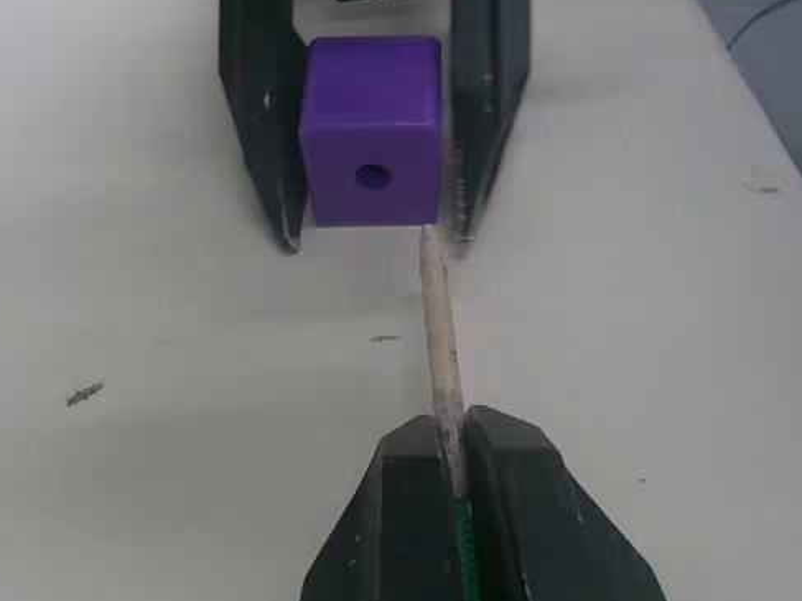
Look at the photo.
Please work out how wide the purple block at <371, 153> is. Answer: 1.1 inches
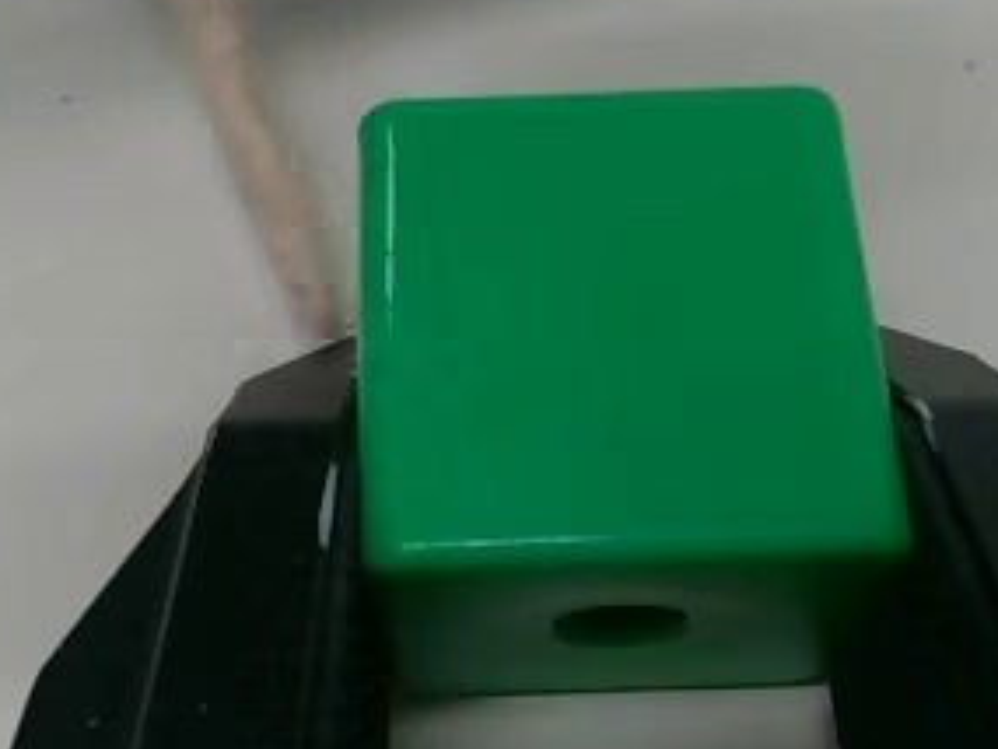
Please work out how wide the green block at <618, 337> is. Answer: 1.0 inches
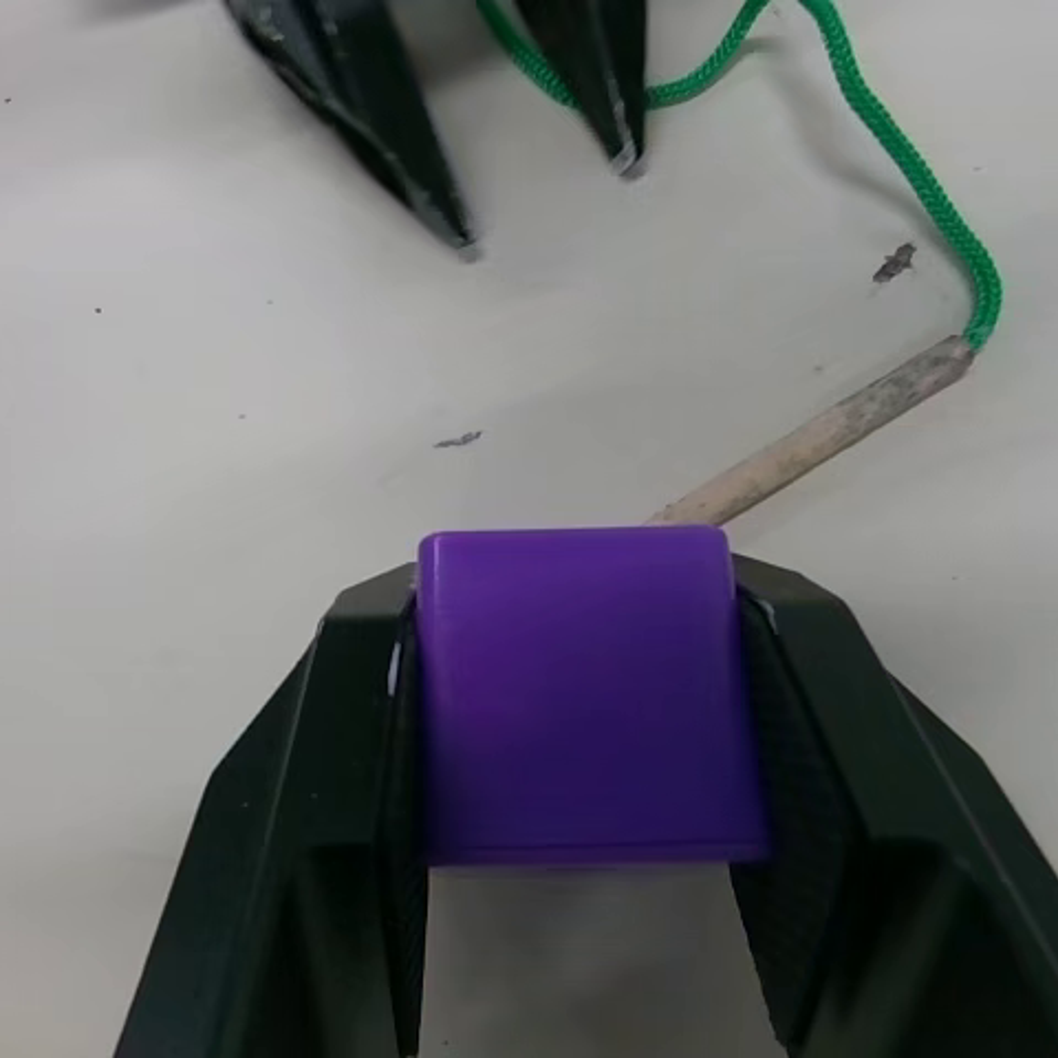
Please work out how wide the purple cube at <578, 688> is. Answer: 1.1 inches
